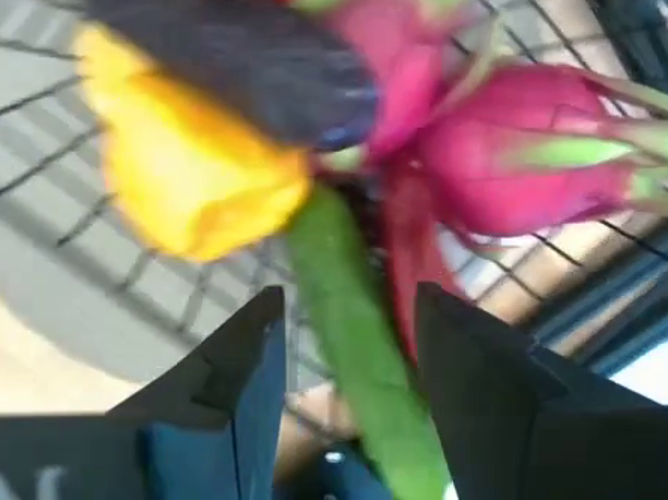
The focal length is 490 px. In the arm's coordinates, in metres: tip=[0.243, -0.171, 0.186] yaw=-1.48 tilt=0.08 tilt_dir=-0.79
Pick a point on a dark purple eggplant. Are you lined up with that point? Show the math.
Dark purple eggplant: at (239, 44)
Where the gripper would land: (305, 205)
Offset right in the image ≈ -0.024 m
Offset up in the image ≈ 0.059 m
Image right, in the arm's axes = (cos(yaw), sin(yaw)) = (cos(-1.48), sin(-1.48)) = (0.091, -0.996)
Image up, in the arm's axes = (-sin(yaw), cos(yaw)) = (0.996, 0.091)
Move = offset right * image right + offset up * image up = -0.024 * (0.091, -0.996) + 0.059 * (0.996, 0.091) = (0.057, 0.029) m
Goal = tip + move = (0.243, -0.171) + (0.057, 0.029) = (0.300, -0.142) m
Length of the move = sqrt(0.057^2 + 0.029^2) = 0.064 m
Lined up (within 0.02 m)? 0.064 >= 0.02, so no
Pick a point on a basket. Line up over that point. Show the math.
Basket: at (632, 274)
Where the gripper would land: (305, 205)
Offset right in the image ≈ 0.221 m
Offset up in the image ≈ -0.073 m
Image right, in the arm's axes = (cos(yaw), sin(yaw)) = (cos(-1.48), sin(-1.48)) = (0.091, -0.996)
Image up, in the arm's axes = (-sin(yaw), cos(yaw)) = (0.996, 0.091)
Move = offset right * image right + offset up * image up = 0.221 * (0.091, -0.996) + (-0.073) * (0.996, 0.091) = (-0.053, -0.227) m
Goal = tip + move = (0.243, -0.171) + (-0.053, -0.227) = (0.190, -0.398) m
Length of the move = sqrt((-0.053)^2 + (-0.227)^2) = 0.233 m
Lined up to begin with (within 0.02 m)? 0.233 >= 0.02, so no
